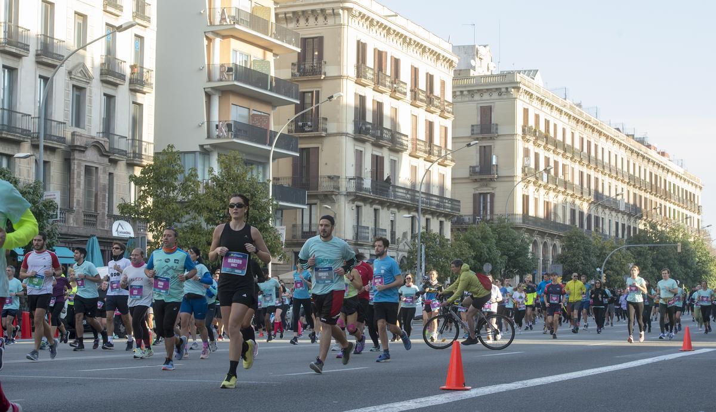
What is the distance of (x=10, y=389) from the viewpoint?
37.7 ft

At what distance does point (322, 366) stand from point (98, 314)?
10.5m

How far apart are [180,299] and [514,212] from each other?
206ft

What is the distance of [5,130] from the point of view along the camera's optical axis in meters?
37.4

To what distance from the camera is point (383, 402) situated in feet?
32.8

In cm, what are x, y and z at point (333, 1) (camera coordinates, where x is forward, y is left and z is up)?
(5706, 119, 1010)

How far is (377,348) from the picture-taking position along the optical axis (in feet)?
67.1

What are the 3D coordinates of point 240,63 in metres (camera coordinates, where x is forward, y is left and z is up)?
(50.84, 5.16, 6.26)

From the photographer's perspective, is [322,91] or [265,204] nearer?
[265,204]

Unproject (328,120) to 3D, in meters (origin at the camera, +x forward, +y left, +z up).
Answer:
(57.59, 1.47, 4.24)

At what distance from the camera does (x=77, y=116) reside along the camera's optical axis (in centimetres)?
4150

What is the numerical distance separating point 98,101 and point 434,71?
28.6 m

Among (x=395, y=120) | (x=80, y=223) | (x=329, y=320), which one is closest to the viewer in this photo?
(x=329, y=320)

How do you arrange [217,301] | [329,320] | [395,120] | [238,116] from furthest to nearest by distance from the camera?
[395,120], [238,116], [217,301], [329,320]

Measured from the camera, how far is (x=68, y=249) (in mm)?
39562

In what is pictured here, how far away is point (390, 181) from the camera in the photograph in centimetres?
6075

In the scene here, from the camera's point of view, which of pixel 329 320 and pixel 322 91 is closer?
pixel 329 320

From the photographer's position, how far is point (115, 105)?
143 ft

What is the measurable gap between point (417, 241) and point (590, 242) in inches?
1113

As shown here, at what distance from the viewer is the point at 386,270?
18.5m

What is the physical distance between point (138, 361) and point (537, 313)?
40.0 metres

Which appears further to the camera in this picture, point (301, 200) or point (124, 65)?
point (301, 200)

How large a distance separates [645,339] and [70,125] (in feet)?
72.9
